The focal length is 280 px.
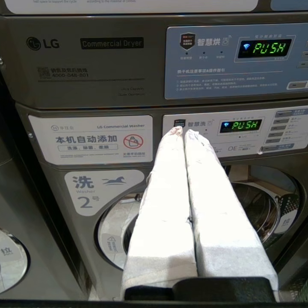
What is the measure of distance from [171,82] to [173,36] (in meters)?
0.065

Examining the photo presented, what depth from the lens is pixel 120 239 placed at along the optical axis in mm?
714

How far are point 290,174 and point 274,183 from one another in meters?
0.041

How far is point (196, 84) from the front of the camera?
1.299 ft

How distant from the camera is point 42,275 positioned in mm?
850

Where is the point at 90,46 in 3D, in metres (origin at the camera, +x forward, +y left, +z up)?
(0.343, 0.077, 0.130)

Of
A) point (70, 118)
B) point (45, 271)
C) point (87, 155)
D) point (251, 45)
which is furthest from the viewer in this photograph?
point (45, 271)

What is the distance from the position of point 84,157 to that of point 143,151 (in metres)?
0.101

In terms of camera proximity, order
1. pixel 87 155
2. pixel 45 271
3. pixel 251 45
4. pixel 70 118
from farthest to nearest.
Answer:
pixel 45 271
pixel 87 155
pixel 70 118
pixel 251 45

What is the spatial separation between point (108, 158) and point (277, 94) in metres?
0.292

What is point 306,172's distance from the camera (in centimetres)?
60.4

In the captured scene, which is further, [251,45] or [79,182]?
[79,182]

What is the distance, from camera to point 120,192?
0.565 metres

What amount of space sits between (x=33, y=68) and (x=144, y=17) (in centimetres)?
15.5

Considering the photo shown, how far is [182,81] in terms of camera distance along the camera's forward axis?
0.390 metres

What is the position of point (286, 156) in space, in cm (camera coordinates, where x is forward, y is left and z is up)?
(54.7, -26.0, -0.5)

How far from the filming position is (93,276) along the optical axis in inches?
36.37

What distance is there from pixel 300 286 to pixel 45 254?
977mm

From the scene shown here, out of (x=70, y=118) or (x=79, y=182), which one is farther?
(x=79, y=182)

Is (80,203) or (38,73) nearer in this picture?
(38,73)

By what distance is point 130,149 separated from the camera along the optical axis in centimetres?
47.9

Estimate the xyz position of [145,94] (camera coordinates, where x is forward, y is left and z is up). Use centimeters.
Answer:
(39.9, 1.3, 8.5)

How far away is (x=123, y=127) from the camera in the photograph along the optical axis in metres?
0.442
